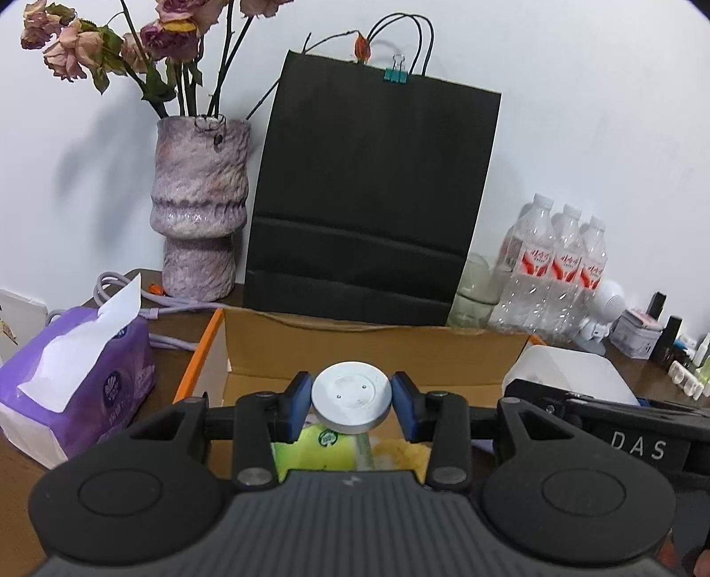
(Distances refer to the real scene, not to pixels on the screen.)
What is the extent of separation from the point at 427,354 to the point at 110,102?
0.631 m

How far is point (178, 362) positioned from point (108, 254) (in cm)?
36.8

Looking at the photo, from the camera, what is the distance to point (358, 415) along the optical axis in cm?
13.1

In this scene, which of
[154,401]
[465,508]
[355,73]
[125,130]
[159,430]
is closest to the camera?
[465,508]

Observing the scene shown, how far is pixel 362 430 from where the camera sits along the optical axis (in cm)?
12.9

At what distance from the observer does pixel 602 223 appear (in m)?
0.430

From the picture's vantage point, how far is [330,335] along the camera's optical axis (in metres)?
0.295

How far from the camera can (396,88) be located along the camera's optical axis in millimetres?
315

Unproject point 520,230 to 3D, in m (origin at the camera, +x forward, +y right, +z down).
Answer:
(0.444, 0.248, -0.102)

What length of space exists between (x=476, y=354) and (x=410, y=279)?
0.384 feet

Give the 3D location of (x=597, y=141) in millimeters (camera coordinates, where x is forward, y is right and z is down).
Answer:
(405, 417, -267)

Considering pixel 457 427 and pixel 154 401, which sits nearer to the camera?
pixel 457 427

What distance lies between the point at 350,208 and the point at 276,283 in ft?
0.403

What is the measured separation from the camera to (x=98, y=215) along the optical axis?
45.9 centimetres

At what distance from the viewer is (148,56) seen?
0.253 meters

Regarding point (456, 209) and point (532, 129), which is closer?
point (456, 209)

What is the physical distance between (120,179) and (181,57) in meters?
0.309

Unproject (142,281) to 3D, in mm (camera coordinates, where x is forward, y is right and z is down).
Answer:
(437, -325, -27)

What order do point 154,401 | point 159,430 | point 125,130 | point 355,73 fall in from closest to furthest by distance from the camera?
point 159,430, point 154,401, point 355,73, point 125,130

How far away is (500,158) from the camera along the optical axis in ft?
1.419

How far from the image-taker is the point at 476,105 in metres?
0.304

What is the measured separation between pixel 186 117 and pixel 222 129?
4.5cm

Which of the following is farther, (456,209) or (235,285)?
(235,285)
